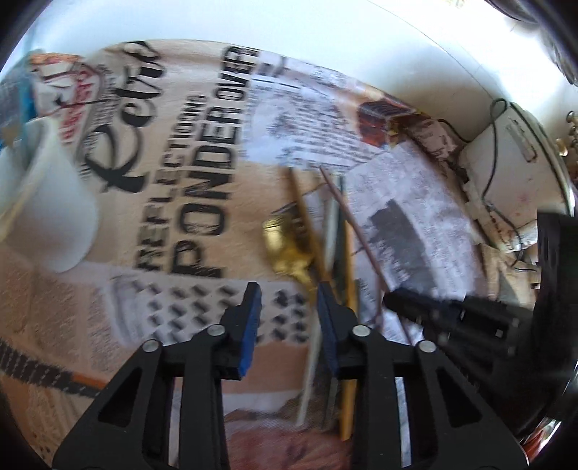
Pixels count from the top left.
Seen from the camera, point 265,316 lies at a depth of 152 millimeters.
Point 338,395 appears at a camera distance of 140 millimeters.
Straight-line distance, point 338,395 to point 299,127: 270 millimeters.
